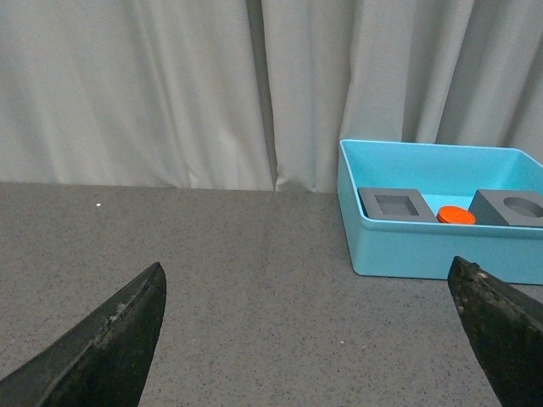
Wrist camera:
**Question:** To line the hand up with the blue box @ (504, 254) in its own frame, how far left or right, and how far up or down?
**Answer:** You'd move 28.8cm to the right and 19.8cm down.

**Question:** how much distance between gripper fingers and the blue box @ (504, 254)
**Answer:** 43.7cm away.

